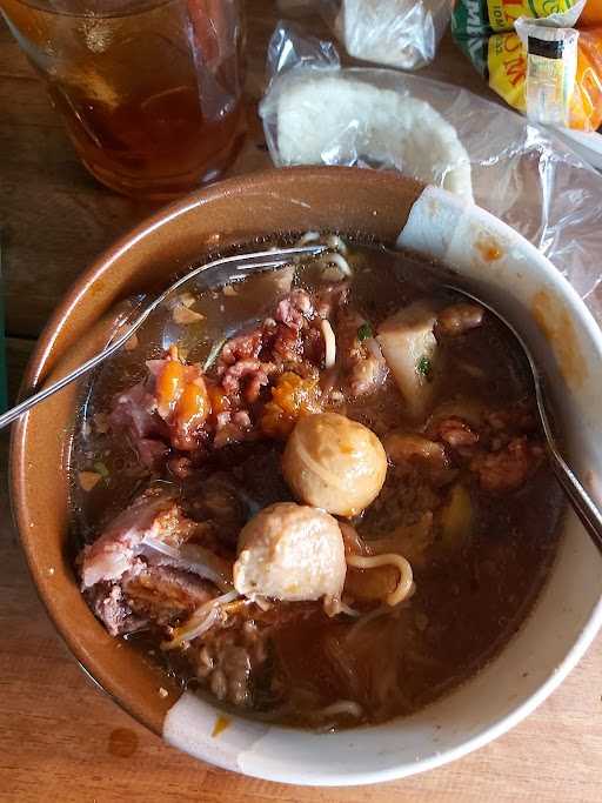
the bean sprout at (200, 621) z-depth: 385 mm
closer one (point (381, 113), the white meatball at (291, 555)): The white meatball at (291, 555)
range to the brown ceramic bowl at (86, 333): 394 mm
